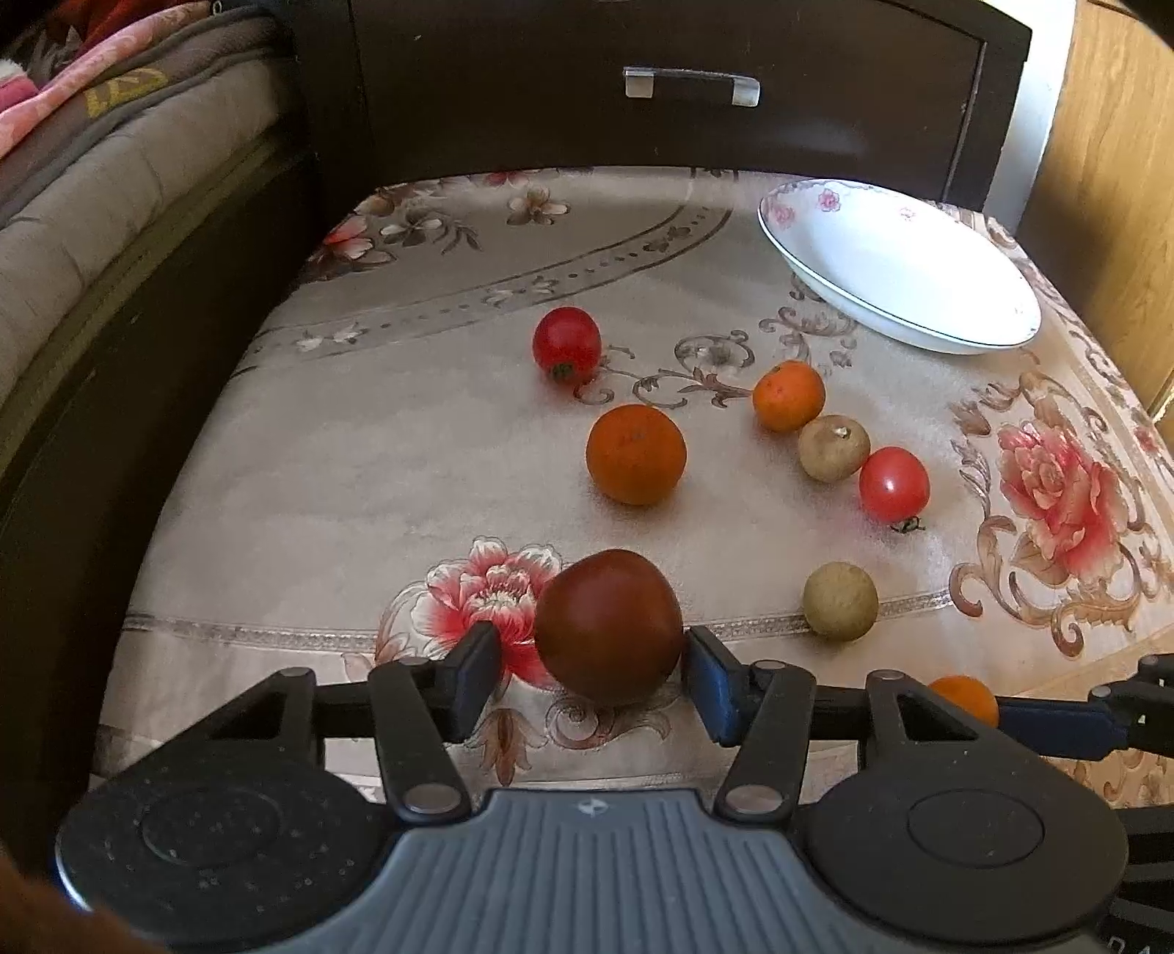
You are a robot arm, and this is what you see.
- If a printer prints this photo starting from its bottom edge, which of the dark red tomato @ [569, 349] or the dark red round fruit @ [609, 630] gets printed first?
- the dark red round fruit
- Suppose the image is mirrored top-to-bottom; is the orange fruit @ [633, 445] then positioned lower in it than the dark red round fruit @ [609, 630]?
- yes
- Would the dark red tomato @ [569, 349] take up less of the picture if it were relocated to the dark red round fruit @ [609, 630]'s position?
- no
